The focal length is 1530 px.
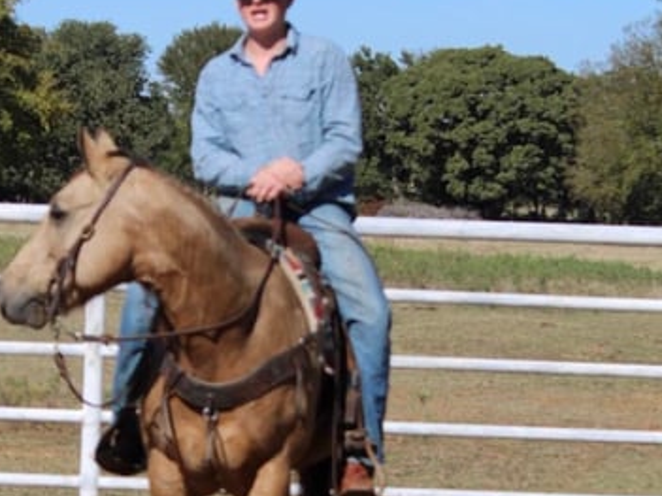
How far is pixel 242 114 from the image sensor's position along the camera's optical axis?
5.56 m

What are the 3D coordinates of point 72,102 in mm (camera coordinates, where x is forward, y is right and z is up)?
(56455, -9556, 5371)

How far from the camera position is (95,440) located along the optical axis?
25.3 feet

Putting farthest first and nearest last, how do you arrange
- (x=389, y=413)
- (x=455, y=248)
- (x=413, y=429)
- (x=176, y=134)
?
(x=176, y=134) > (x=455, y=248) > (x=389, y=413) > (x=413, y=429)

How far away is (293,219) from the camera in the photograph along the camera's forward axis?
5.66m

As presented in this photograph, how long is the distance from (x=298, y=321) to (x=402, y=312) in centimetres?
1967

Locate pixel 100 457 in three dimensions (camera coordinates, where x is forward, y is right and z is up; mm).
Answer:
(5598, -846, -770)

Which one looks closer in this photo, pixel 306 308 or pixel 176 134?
pixel 306 308

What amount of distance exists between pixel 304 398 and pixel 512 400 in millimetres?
9832

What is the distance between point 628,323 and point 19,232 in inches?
558

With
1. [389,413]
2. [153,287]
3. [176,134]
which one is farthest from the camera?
[176,134]

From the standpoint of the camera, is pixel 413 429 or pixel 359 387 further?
pixel 413 429

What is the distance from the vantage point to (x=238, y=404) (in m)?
5.12

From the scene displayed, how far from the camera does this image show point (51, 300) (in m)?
4.76

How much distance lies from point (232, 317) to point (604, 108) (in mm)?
68383

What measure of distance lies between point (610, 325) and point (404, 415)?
11.1 m

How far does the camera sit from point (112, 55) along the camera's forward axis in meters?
71.3

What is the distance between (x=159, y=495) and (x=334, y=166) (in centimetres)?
130

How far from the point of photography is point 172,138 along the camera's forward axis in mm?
62817

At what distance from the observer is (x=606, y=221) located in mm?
64006

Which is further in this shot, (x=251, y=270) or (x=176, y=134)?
(x=176, y=134)

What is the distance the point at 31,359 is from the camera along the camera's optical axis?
16.4 m

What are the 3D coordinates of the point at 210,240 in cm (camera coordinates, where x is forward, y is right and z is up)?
(507, -40, 2)
